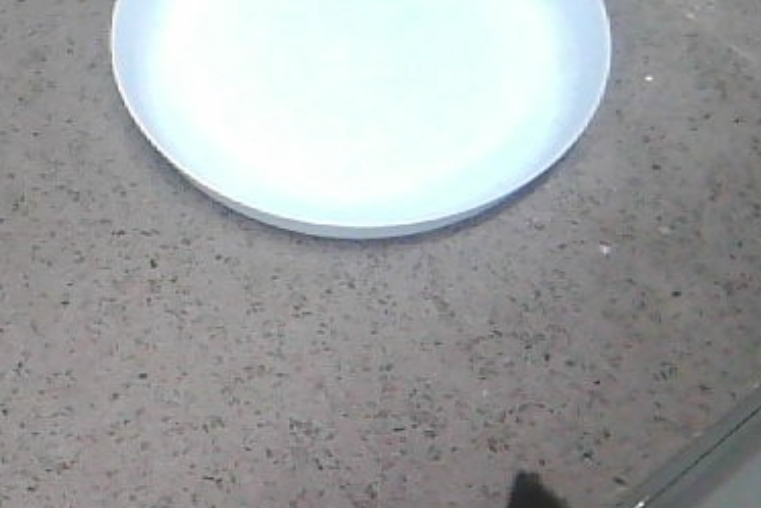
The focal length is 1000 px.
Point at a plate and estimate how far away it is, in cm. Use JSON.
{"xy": [356, 66], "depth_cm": 38.5}
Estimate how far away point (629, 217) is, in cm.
35.1
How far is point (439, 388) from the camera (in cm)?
32.2
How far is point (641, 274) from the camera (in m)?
0.340
